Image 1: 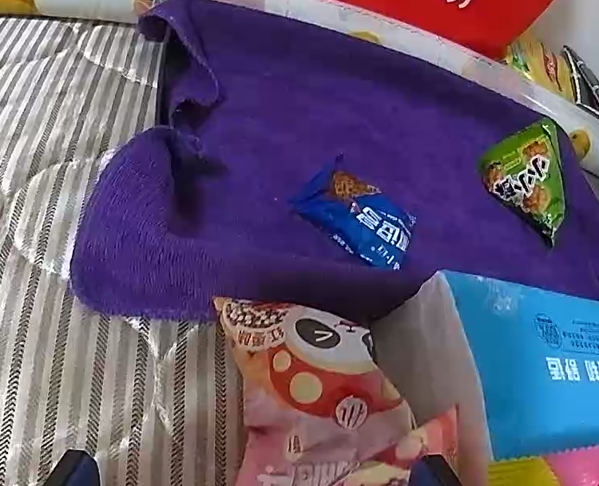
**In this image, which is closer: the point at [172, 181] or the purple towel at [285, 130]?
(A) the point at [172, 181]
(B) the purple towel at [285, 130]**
A

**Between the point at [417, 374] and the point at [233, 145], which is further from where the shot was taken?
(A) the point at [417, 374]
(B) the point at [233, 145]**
B

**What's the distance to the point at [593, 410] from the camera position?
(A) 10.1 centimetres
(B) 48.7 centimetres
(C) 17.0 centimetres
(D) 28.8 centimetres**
C

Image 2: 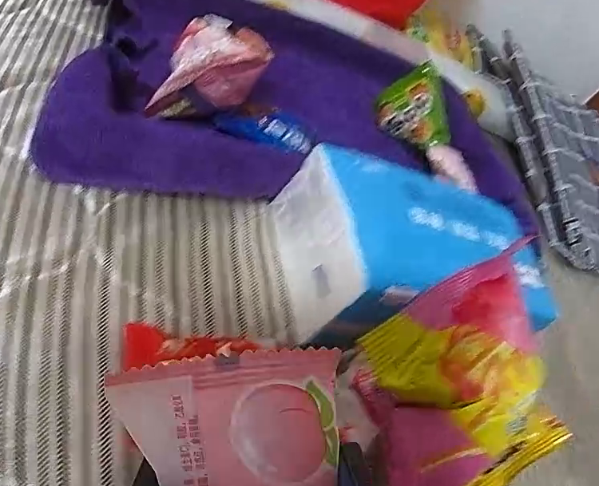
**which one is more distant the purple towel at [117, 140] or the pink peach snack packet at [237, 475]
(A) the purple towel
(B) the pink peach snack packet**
A

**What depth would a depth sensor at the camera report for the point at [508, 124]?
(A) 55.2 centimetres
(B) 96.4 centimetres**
A

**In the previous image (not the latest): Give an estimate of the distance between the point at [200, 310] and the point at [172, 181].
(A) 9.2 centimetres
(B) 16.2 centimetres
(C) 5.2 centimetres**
C

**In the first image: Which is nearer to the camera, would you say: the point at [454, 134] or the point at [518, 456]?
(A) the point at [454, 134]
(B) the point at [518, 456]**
B

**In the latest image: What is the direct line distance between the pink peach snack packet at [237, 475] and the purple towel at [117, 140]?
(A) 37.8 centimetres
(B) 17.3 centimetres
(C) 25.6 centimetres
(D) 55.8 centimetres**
B

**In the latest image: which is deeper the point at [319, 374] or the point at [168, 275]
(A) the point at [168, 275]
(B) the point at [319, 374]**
A

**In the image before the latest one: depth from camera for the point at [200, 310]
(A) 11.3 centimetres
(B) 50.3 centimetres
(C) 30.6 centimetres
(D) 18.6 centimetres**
D

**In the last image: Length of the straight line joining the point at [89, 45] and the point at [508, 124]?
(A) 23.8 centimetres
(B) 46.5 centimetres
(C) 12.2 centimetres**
B

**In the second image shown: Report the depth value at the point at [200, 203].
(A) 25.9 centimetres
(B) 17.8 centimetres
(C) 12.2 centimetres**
A

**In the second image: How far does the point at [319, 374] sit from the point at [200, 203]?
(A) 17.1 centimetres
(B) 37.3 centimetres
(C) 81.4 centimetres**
A

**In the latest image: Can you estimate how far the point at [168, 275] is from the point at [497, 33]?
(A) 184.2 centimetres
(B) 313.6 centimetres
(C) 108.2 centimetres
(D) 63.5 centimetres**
D

